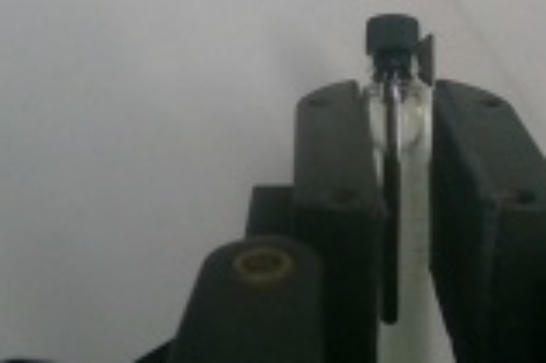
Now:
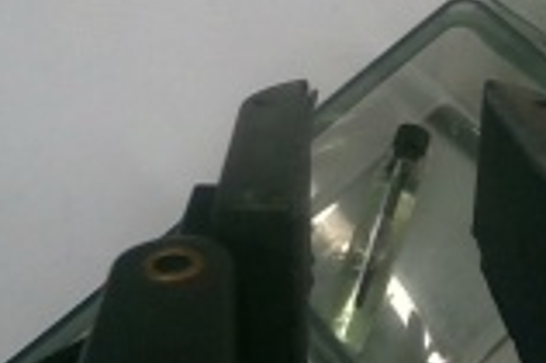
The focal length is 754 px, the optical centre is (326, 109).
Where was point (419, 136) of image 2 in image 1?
moved
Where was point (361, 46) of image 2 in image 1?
out of view
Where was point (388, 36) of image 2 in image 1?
out of view
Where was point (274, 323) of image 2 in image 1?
on the gripper
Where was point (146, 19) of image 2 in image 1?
out of view
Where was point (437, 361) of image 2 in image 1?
out of view
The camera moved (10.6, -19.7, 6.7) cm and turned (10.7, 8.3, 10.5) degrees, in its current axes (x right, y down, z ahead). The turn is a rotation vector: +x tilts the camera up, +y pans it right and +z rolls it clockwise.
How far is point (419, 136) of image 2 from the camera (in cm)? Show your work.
Match in image 1: it moved, so can't triangulate
Depth ~ 17.1 cm
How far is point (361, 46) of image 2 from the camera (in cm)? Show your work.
Match in image 1: out of view, so can't triangulate
Depth ~ 19.3 cm
